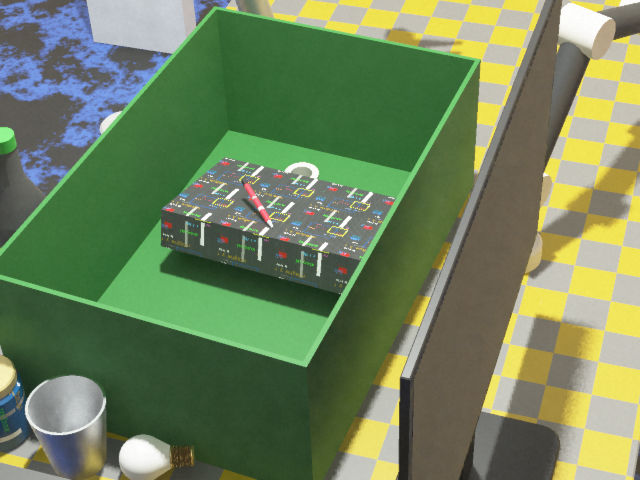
is the bulb at pixel column 152, row 457 nearer to camera compared to the pen at pixel column 257, row 202
A: No B: Yes
Answer: B
Where along the depth axis is the cup at pixel column 69, row 413, counting from the camera?
A: 97 cm B: 151 cm C: 235 cm
Answer: B
Depth of the spot at pixel column 327, row 458 from the viewer?
A: 67 cm B: 325 cm C: 148 cm D: 31 cm
Answer: C
What is the Euclidean distance between the bulb at pixel column 152, row 457 and the box at pixel column 298, row 214?
A: 88 cm B: 41 cm
Answer: B
Not the pixel distance, the real one: how far is the spot at pixel column 136, row 239 from the cup at pixel column 69, row 413?
A: 23 cm B: 34 cm C: 48 cm D: 16 cm
Answer: B
Estimate the camera's range to the box at pixel column 298, row 214.
A: 170 cm B: 112 cm
Answer: A
The spot at pixel column 349, row 411 and the spot at pixel column 393, row 48: which is further from the camera?
A: the spot at pixel column 393, row 48 B: the spot at pixel column 349, row 411
Answer: A
